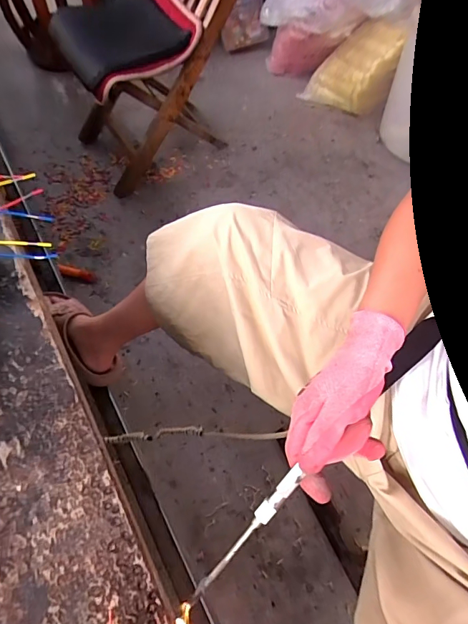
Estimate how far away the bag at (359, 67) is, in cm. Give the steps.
Edge pixels: (405, 20), (338, 109)
True size ≈ 39.2 cm
Apparent size = √((405 - 338)² + (109 - 20)²) = 111 px
Focal length ≈ 410 px
Depth = focal length · true size / apparent size = 410 · 39.2 / 111 = 144.8 cm
